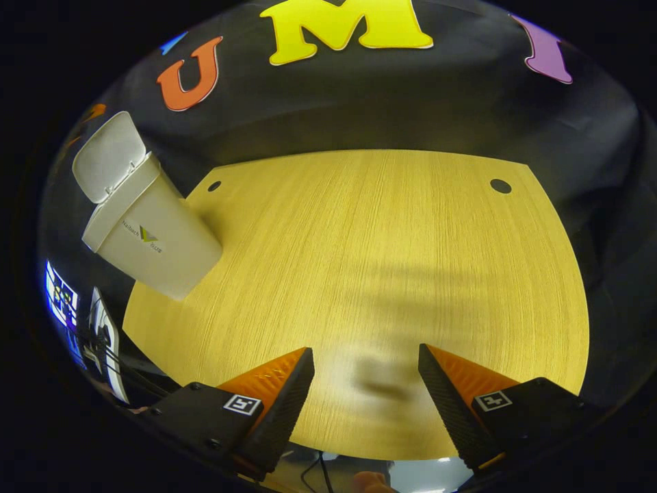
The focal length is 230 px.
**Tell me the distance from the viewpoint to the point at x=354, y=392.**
roughly 244 millimeters

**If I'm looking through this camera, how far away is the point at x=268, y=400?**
roughly 81 millimeters

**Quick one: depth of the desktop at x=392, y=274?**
roughly 339 millimeters

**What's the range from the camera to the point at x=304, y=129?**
roughly 522 millimeters

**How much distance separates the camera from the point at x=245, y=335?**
roughly 338 millimeters

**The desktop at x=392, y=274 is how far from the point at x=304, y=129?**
roughly 486 millimeters

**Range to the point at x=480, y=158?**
roughly 459 millimeters

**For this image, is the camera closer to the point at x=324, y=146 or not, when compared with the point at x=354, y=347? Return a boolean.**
false

